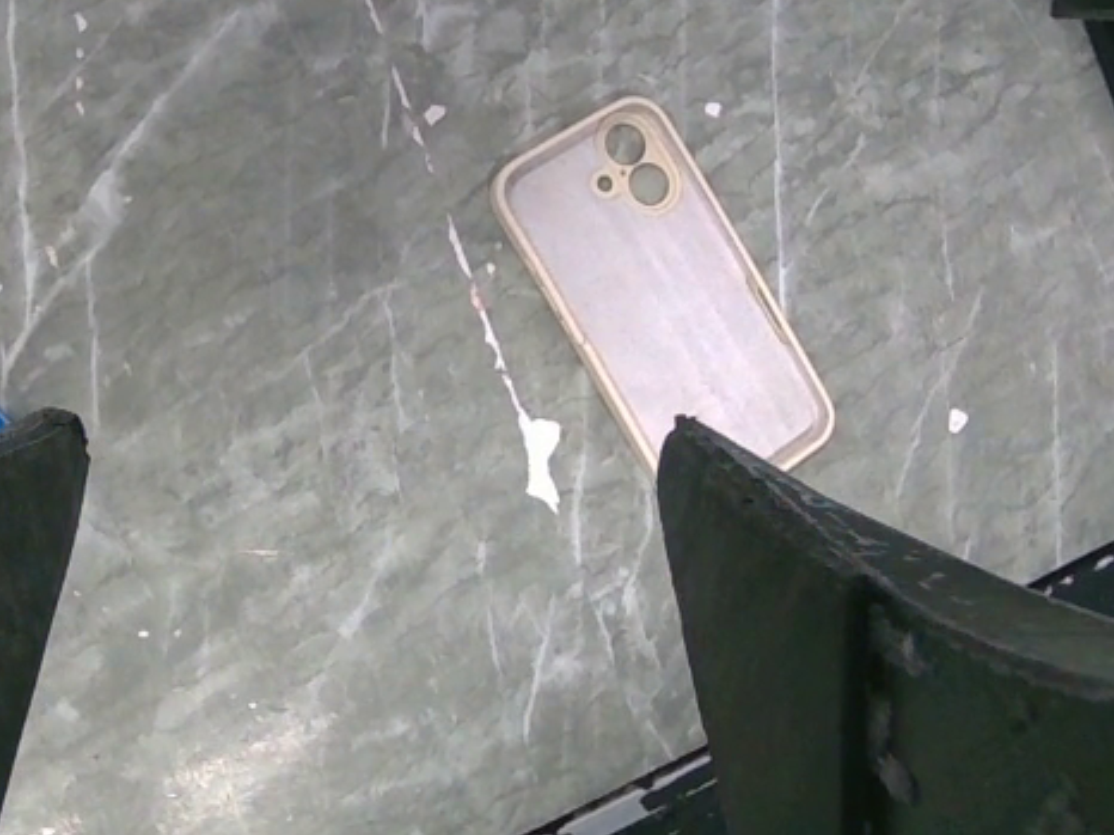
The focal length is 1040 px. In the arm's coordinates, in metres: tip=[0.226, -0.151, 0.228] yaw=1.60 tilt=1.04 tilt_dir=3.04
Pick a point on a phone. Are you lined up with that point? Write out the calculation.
Phone: pixel (610, 214)
Spot straight below the gripper: (254, 442)
Offset right in the picture ~ 0.130 m
Offset up in the picture ~ 0.086 m
Picture right, in the arm's axes = (cos(yaw), sin(yaw)) = (cos(1.60), sin(1.60)) = (-0.029, 1.000)
Picture up, in the arm's axes = (-sin(yaw), cos(yaw)) = (-1.000, -0.029)
Move = offset right * picture right + offset up * picture up = 0.130 * (-0.029, 1.000) + 0.086 * (-1.000, -0.029) = (-0.090, 0.128) m
Target = tip + move = (0.226, -0.151) + (-0.090, 0.128) = (0.136, -0.023) m
Distance to move = sqrt((-0.090)**2 + 0.128**2) = 0.156 m
Lined up (within 0.02 m)? 0.156 >= 0.02, so no
